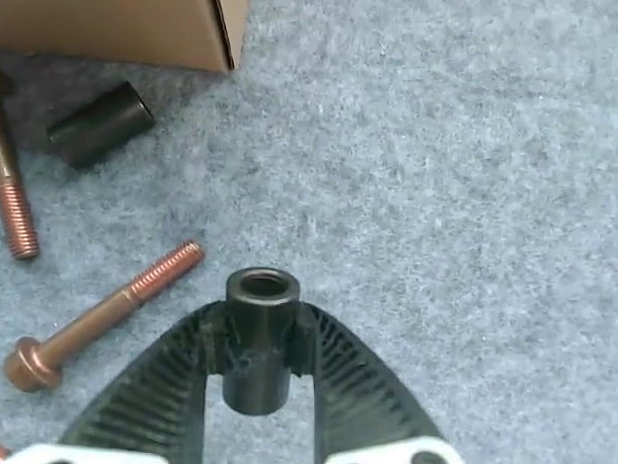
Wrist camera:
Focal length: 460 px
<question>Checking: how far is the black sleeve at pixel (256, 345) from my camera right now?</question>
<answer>approximately 0.110 m</answer>
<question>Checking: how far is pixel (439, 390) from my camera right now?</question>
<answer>approximately 0.164 m</answer>
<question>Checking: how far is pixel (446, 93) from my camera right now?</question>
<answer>approximately 0.178 m</answer>
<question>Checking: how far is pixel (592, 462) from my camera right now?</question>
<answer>approximately 0.162 m</answer>
